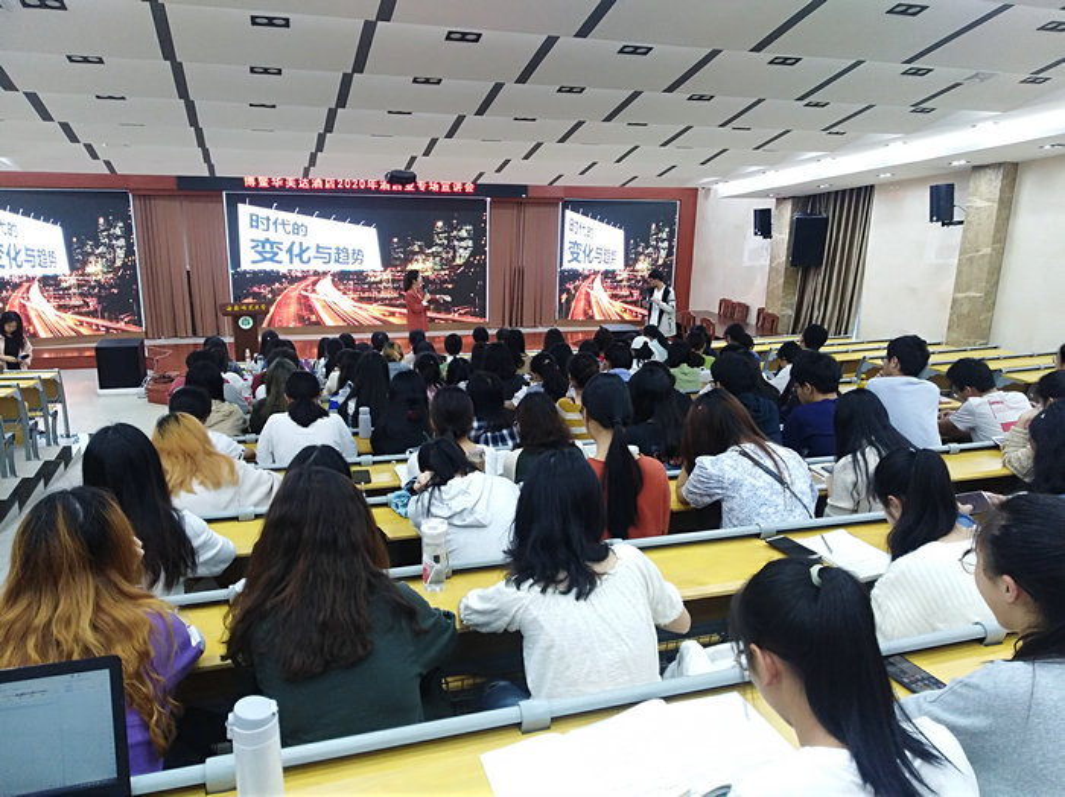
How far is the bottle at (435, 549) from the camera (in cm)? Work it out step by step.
Edges: (433, 517), (437, 591)
Real size ≈ 19.8 cm
Size in the image = sqrt((437 - 433)^2 + (591 - 517)^2) = 74 px
Focal length ≈ 800 px
Distance from the camera = focal length * real size / size in the image = 800 * 19.8 / 74 = 214.1 cm
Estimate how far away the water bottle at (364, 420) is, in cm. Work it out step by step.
Edges: (365, 406), (365, 438)
Real size ≈ 18.0 cm
Size in the image = 438 - 406 = 32 px
Distance from the camera = focal length * real size / size in the image = 800 * 18.0 / 32 = 450.0 cm
